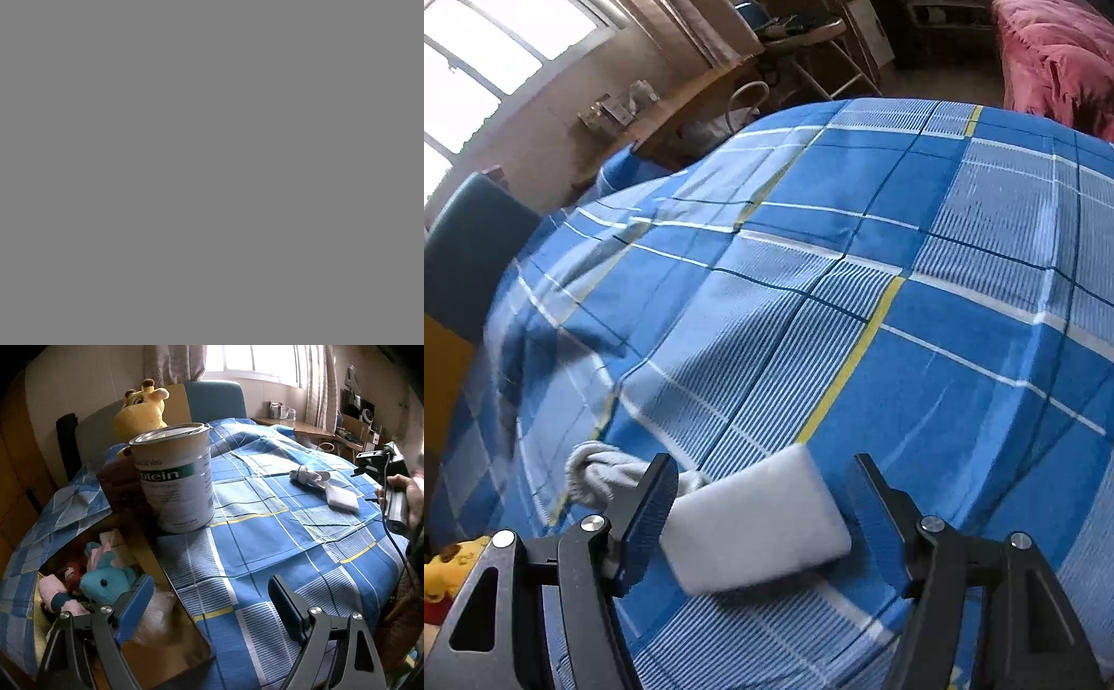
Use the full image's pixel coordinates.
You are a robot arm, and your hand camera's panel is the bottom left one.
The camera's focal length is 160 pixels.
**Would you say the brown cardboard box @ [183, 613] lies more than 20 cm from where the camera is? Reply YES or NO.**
NO.

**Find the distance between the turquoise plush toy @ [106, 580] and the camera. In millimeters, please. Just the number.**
160

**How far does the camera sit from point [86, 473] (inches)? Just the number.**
24

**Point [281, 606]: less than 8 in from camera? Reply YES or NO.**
YES.

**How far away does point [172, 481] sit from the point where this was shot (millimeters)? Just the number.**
216

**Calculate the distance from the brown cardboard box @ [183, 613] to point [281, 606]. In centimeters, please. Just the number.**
9

